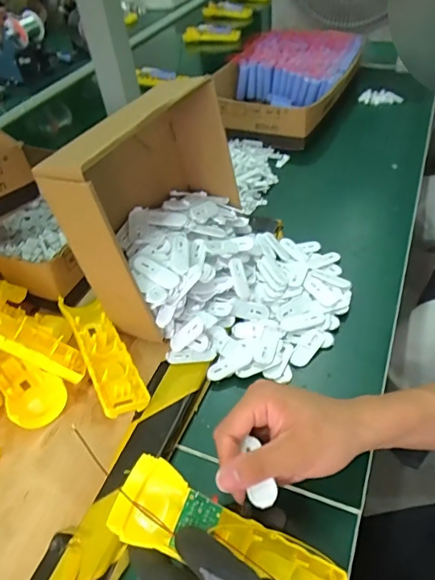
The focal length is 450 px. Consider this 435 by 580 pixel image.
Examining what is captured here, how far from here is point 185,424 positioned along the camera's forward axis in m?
0.413

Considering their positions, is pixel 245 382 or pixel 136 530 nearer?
pixel 136 530

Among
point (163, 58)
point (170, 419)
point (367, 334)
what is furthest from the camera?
point (163, 58)

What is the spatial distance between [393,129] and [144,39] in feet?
3.927

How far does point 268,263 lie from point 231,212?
76mm

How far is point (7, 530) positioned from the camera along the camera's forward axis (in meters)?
0.351

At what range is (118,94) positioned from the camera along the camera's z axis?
24.71 inches

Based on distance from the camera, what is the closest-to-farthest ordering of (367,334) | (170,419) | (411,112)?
1. (170,419)
2. (367,334)
3. (411,112)

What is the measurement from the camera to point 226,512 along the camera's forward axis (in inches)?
11.86

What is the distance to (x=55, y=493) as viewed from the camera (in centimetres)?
37.0

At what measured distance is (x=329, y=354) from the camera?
461 millimetres

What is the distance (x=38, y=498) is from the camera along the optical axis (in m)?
0.368

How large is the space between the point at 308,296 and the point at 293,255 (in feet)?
0.249

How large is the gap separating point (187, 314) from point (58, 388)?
14.3 centimetres

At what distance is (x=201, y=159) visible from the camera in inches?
20.73

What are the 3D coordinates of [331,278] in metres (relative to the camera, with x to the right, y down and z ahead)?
(0.134, -0.014, 0.529)

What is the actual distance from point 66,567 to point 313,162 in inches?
25.05

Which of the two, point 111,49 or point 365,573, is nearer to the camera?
point 365,573

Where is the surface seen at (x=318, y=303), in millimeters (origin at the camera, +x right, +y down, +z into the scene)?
(111, 15, 498)

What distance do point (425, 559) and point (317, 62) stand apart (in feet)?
2.703

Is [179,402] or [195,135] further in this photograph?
[195,135]

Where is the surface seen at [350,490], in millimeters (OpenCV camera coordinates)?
(106, 160, 359)

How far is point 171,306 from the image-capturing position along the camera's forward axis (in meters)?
0.439
